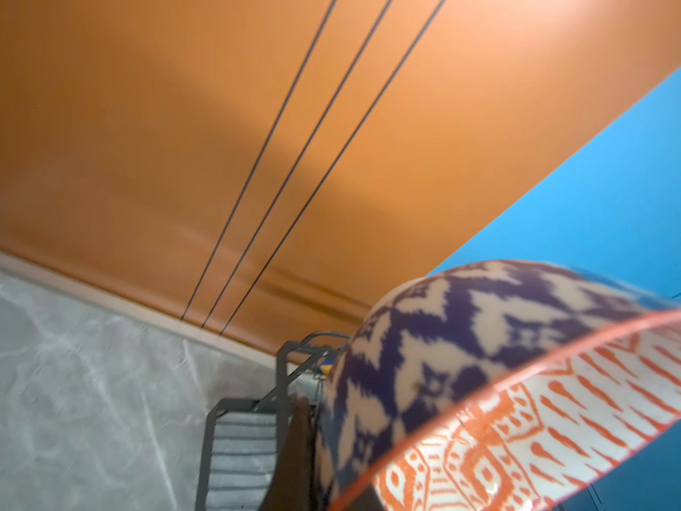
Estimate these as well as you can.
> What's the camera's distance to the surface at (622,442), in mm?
About 113 millimeters.
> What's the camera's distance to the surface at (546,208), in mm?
About 357 millimeters.
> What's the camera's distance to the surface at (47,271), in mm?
About 402 millimeters.
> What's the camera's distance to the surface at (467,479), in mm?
About 131 millimeters.
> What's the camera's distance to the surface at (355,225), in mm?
About 370 millimeters.
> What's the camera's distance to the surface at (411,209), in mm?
About 354 millimeters.
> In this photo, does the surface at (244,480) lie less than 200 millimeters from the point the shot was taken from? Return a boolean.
False
